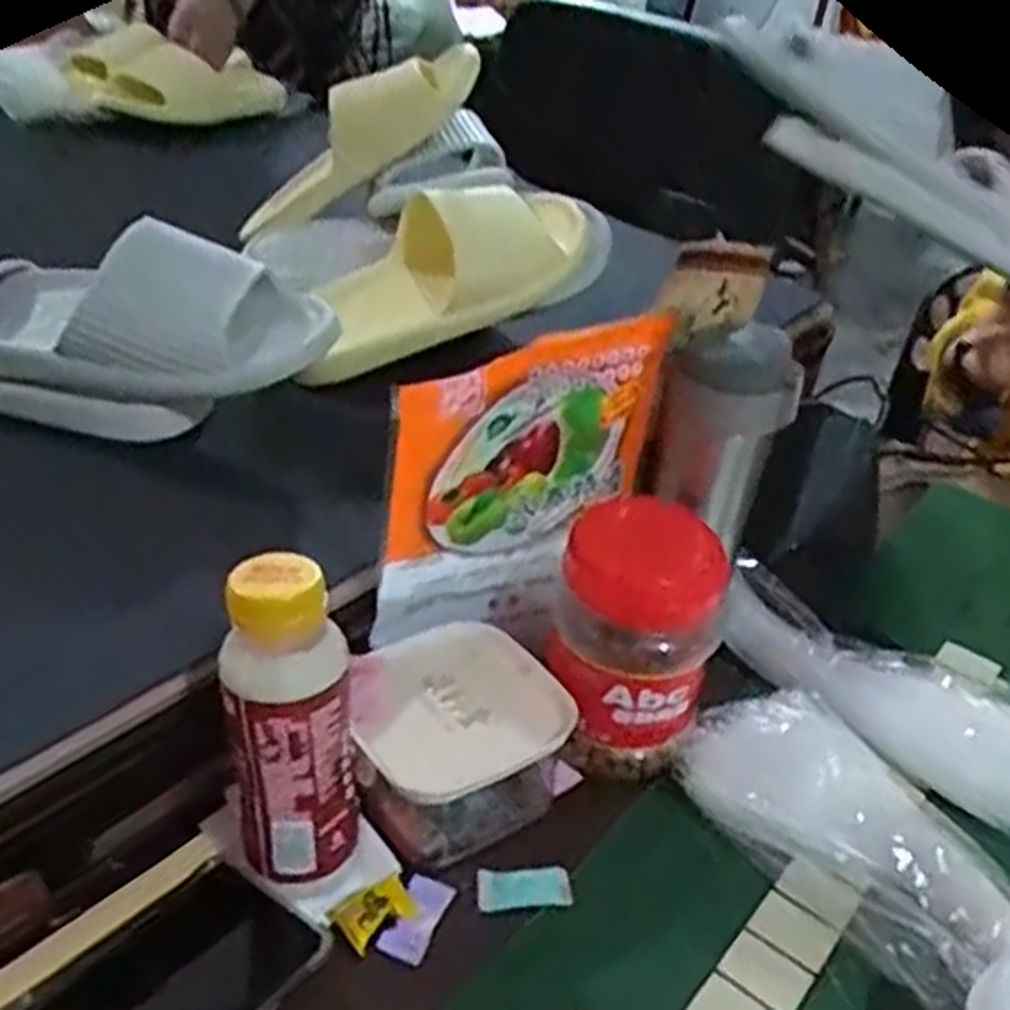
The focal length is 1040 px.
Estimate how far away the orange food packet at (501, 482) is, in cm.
58.0
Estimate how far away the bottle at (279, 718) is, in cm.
47.9
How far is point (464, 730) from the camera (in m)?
0.532
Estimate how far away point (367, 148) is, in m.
0.824
